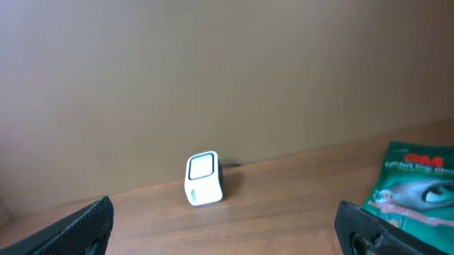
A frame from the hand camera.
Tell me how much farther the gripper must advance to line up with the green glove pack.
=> 22.9 centimetres.
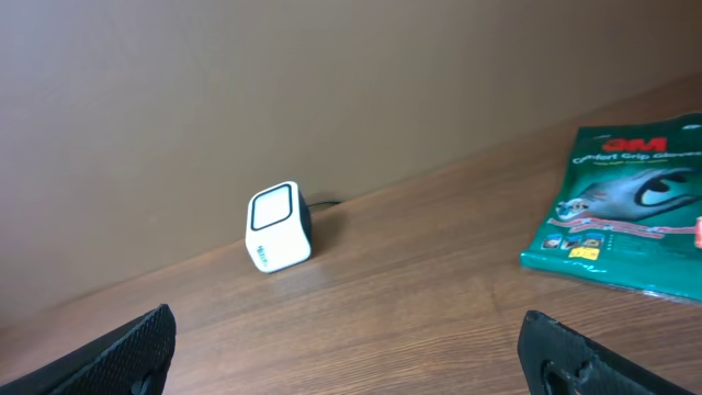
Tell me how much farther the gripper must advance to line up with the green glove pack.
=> 19.9 centimetres.
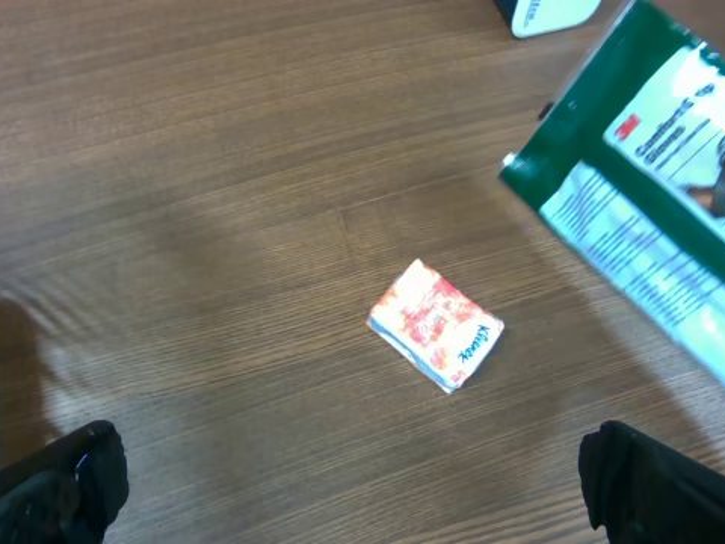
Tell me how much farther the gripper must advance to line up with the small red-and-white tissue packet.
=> 19.9 centimetres.
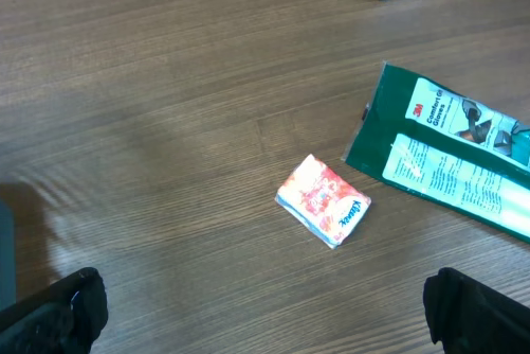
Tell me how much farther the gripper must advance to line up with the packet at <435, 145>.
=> 26.2 centimetres.
